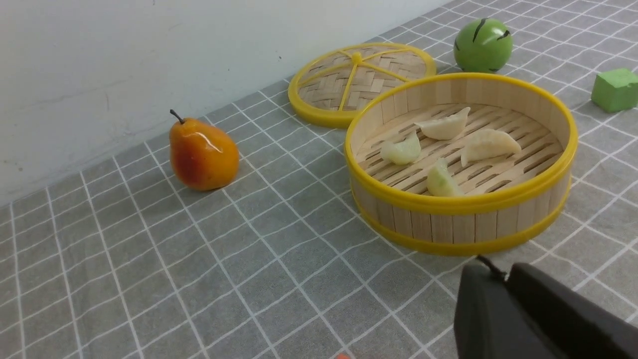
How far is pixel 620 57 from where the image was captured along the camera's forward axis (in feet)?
1.970

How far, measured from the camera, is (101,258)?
491 mm

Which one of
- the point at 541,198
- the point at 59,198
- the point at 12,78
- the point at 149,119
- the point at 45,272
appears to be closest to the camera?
the point at 541,198

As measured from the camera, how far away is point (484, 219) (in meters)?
0.375

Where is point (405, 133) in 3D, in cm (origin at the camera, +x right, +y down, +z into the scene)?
(9.7, -5.9, 51.6)

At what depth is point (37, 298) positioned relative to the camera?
0.463m

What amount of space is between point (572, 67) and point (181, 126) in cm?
51.2

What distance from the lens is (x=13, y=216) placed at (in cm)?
58.5

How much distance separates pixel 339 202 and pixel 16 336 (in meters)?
0.339

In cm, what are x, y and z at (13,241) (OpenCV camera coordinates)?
(-37.1, 6.8, 54.4)

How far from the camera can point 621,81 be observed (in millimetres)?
502

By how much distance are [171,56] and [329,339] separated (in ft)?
1.523

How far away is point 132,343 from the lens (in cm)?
39.7

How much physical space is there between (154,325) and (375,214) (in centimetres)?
22.6

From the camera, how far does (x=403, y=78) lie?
61.3 centimetres

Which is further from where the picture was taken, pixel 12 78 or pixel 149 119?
pixel 149 119

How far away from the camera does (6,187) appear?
602mm

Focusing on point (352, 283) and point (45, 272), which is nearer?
point (352, 283)

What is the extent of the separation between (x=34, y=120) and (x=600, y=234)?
65.2 cm

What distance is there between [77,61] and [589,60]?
674 mm

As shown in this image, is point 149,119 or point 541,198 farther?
point 149,119

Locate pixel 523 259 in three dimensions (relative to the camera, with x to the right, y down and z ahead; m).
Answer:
(0.173, 0.063, 0.387)

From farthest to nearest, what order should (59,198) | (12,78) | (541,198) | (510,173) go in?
(59,198) > (12,78) > (510,173) > (541,198)
